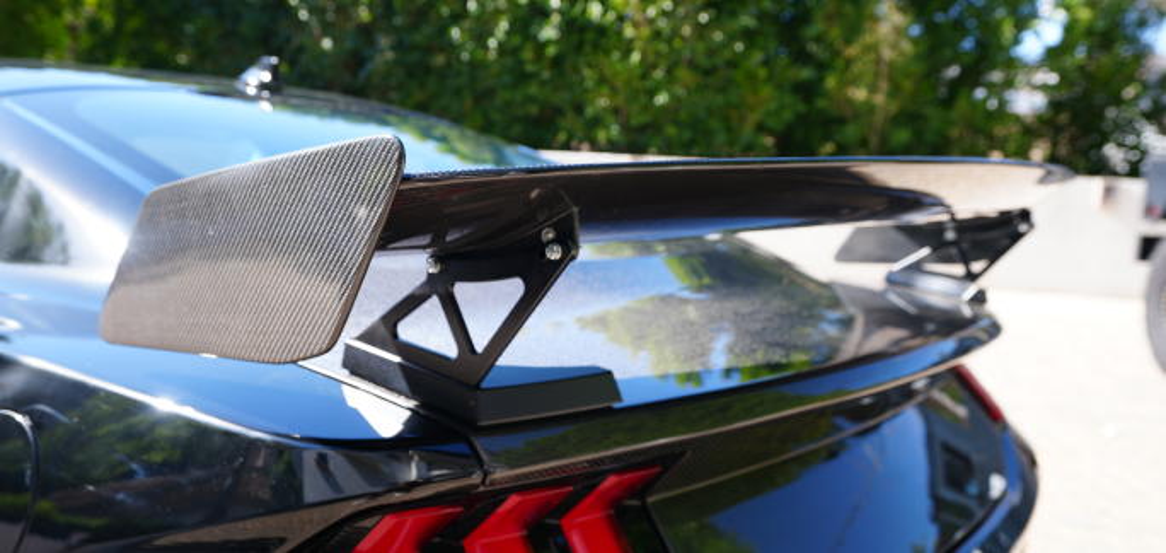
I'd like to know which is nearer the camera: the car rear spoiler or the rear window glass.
Looking at the car rear spoiler and the rear window glass, the camera sits closer to the car rear spoiler.
